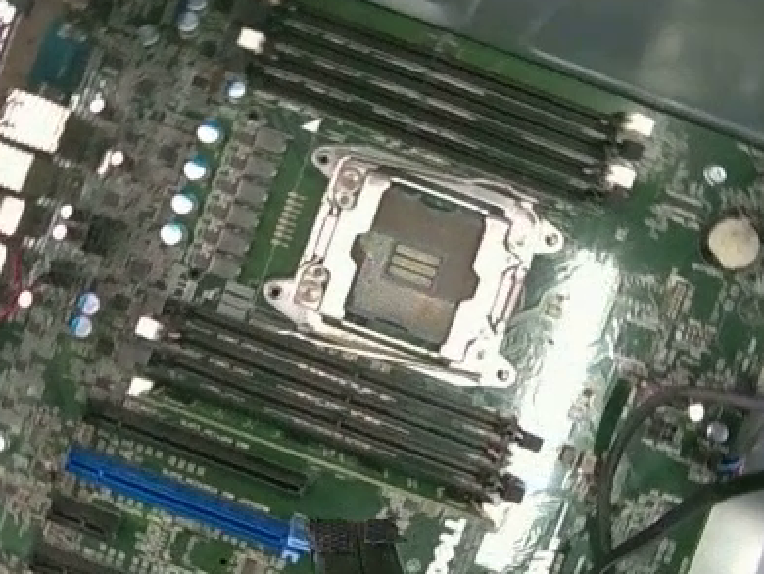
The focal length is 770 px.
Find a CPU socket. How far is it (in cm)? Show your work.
Pixel: (418, 257)
Opposite edges: (311, 235), (519, 297)
Size in the image = √((519 − 311)² + (297 − 235)²) = 217 px
Physical size ≈ 8.4 cm
Depth = focal length × physical size / size in the image = 770 × 8.4 / 217 = 29.8 cm
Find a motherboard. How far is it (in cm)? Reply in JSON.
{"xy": [351, 261], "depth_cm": 29.7}
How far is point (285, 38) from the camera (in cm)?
30.0
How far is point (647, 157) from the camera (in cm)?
30.4
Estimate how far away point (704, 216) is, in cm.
30.4
